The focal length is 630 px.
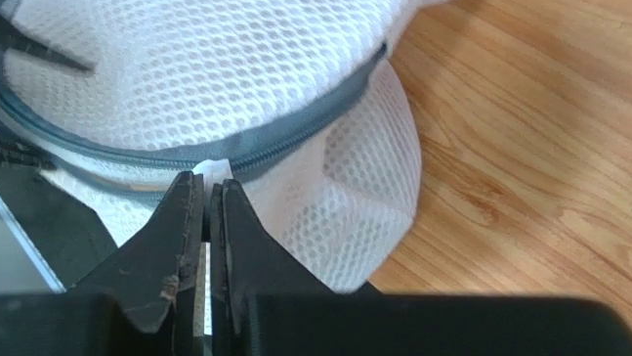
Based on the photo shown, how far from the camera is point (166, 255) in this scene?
0.10m

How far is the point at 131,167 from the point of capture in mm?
168

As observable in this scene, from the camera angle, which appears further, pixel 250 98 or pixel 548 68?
pixel 548 68

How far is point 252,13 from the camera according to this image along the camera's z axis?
0.18 m

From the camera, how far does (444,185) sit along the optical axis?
283 millimetres

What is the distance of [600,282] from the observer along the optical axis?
0.25 metres

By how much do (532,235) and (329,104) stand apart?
12.9 cm

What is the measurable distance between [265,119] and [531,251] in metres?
0.15

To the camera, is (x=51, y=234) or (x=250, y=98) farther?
(x=51, y=234)

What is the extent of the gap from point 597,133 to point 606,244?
0.04 metres

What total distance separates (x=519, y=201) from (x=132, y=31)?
0.17m

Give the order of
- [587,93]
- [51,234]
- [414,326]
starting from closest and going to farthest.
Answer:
[414,326] < [587,93] < [51,234]

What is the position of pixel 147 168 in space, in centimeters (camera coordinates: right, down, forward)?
(-4.5, -0.2, 16.6)

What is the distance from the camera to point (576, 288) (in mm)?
258

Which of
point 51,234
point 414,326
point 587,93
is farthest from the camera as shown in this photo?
point 51,234

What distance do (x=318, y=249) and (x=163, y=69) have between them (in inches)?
2.93

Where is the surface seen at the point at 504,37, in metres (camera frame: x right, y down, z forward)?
(0.077, -0.059, 0.272)

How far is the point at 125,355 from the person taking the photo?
0.04 m

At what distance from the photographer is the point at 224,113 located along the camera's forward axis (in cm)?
16.7

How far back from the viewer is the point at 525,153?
26.7cm

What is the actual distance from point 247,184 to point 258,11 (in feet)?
0.17

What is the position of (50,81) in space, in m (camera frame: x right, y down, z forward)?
(-0.084, -0.030, 0.187)

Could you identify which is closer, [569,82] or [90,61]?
[90,61]
